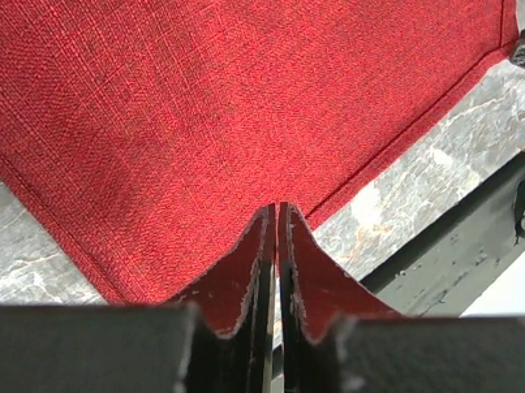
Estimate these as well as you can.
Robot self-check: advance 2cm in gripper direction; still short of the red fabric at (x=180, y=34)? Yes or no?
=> yes
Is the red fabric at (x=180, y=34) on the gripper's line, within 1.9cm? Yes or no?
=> no
